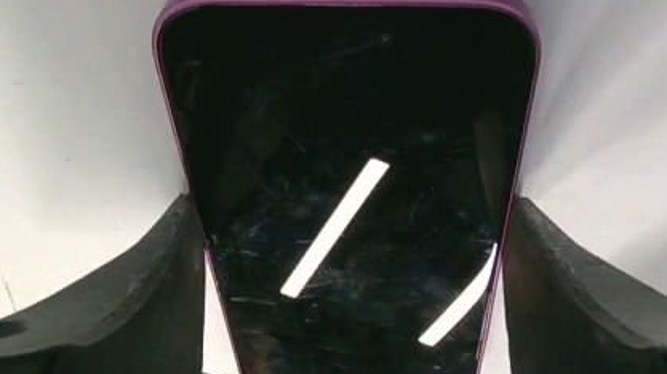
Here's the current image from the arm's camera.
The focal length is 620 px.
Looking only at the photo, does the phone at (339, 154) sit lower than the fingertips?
no

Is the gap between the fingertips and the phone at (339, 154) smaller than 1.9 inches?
yes

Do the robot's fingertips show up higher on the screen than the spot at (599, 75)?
no

